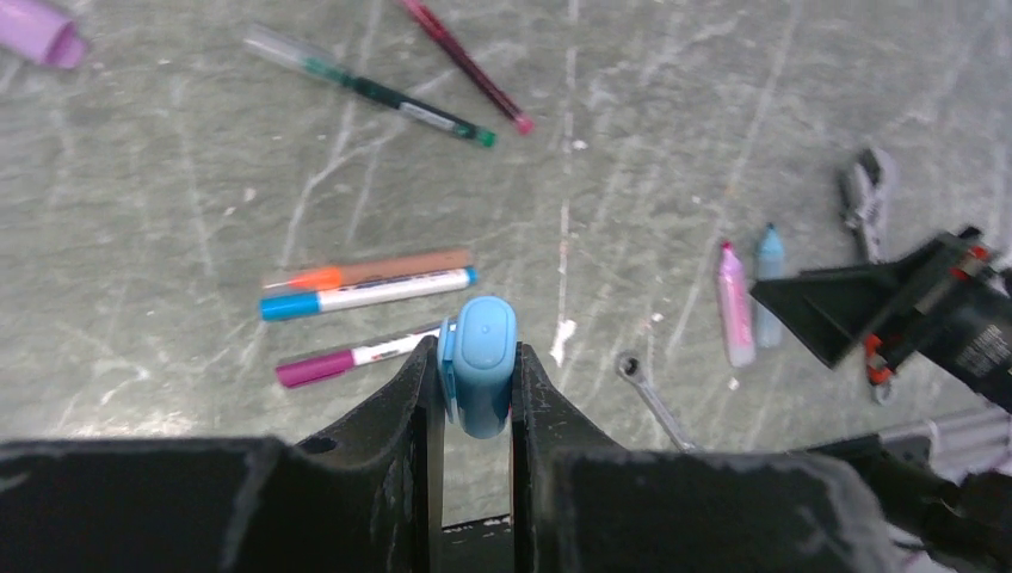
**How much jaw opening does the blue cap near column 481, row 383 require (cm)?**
1.7 cm

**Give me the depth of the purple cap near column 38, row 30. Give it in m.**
0.214 m

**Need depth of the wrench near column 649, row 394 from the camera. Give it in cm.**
39.4 cm

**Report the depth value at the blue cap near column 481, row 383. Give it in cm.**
11.5 cm

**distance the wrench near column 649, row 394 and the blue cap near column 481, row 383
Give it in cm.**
30.8 cm

